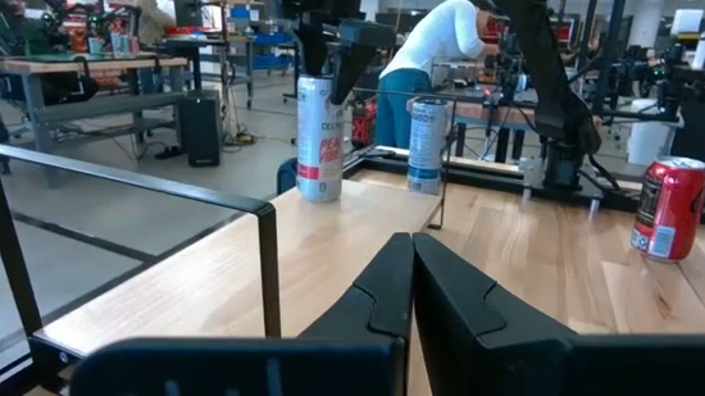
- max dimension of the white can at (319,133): 0.155 meters
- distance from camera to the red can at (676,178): 0.483 meters
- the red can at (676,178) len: 0.125 meters
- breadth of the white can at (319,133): 0.054 meters
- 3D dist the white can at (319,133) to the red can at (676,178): 0.425 meters
